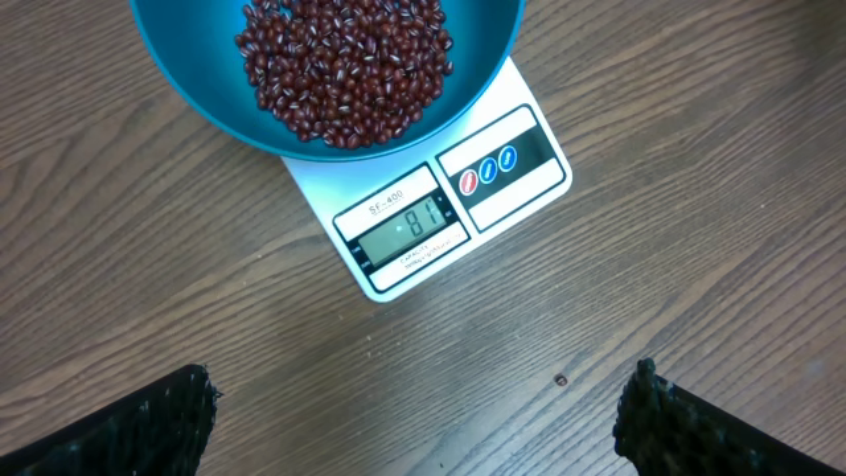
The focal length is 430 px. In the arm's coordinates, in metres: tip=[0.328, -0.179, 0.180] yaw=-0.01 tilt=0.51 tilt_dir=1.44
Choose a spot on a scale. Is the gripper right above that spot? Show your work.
Scale: pixel (415, 205)
Spot straight below the gripper: (404, 303)
Error right in the picture ~ 0.006 m
Error up in the picture ~ 0.062 m
Picture right, in the arm's axes = (cos(yaw), sin(yaw)) = (cos(-0.01), sin(-0.01)) = (1.000, -0.010)
Picture up, in the arm's axes = (-sin(yaw), cos(yaw)) = (0.010, 1.000)
Move = error right * picture right + error up * picture up = 0.006 * (1.000, -0.010) + 0.062 * (0.010, 1.000) = (0.007, 0.062) m
New position = tip + move = (0.328, -0.179) + (0.007, 0.062) = (0.335, -0.117) m
Length of the move = sqrt(0.007**2 + 0.062**2) = 0.062 m
Lined up (within 0.02 m)? 0.062 >= 0.02, so no
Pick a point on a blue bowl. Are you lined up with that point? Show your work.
Blue bowl: pixel (189, 28)
Spot straight below the gripper: (404, 303)
Error right in the picture ~ -0.105 m
Error up in the picture ~ 0.139 m
Picture right, in the arm's axes = (cos(yaw), sin(yaw)) = (cos(-0.01), sin(-0.01)) = (1.000, -0.010)
Picture up, in the arm's axes = (-sin(yaw), cos(yaw)) = (0.010, 1.000)
Move = error right * picture right + error up * picture up = -0.105 * (1.000, -0.010) + 0.139 * (0.010, 1.000) = (-0.104, 0.140) m
New position = tip + move = (0.328, -0.179) + (-0.104, 0.140) = (0.224, -0.039) m
Length of the move = sqrt((-0.104)**2 + 0.140**2) = 0.174 m
Lined up (within 0.02 m)? 0.174 >= 0.02, so no
